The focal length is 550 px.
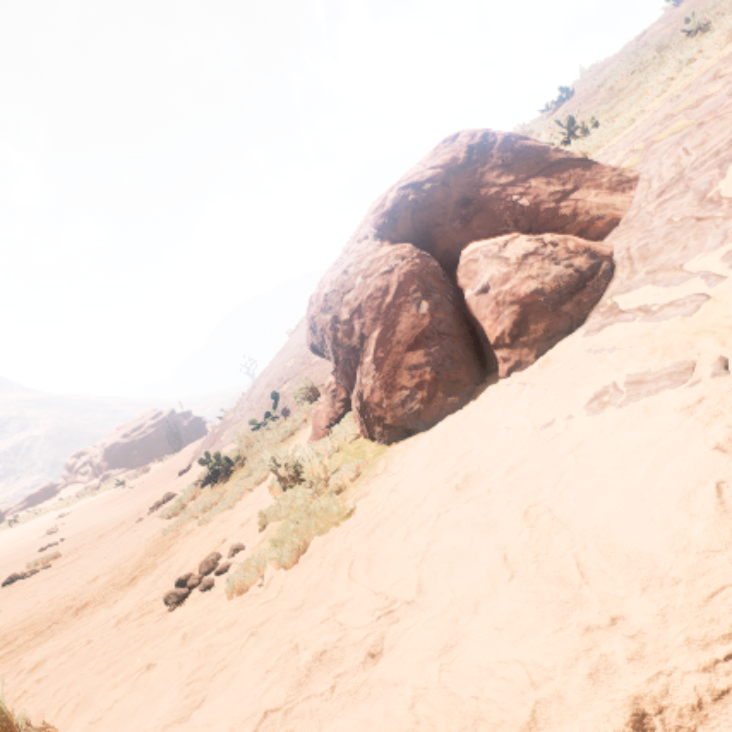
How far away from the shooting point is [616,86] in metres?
12.3

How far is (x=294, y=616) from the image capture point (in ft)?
9.69

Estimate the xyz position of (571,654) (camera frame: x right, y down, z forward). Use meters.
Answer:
(0.65, 0.93, 1.75)

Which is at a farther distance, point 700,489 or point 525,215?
point 525,215

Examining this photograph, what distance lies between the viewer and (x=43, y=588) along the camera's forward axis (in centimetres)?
717

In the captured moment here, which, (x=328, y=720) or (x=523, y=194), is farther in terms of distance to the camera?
(x=523, y=194)

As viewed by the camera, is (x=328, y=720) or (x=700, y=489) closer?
(x=328, y=720)

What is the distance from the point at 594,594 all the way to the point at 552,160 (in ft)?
17.2

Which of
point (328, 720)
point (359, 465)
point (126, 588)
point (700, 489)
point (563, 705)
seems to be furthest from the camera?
point (126, 588)

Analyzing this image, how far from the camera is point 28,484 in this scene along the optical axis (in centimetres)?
7160

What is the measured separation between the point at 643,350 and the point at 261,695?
298 cm

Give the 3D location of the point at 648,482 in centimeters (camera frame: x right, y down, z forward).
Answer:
(121, 52, 245)

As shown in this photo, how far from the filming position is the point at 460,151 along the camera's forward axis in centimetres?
630

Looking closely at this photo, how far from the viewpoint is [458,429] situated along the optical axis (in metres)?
4.28

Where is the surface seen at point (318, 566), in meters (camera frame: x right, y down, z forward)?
(-0.31, 1.28, 3.38)

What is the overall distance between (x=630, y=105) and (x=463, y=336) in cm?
709

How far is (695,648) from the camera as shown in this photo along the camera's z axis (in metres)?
1.57

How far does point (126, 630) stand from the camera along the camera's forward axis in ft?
13.1

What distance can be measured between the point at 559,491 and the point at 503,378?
2.02 metres

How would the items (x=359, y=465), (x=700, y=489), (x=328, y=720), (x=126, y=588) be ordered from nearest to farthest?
(x=328, y=720), (x=700, y=489), (x=359, y=465), (x=126, y=588)

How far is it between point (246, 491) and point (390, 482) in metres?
3.15

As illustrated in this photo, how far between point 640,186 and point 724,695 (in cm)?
536

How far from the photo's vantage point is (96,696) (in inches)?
121
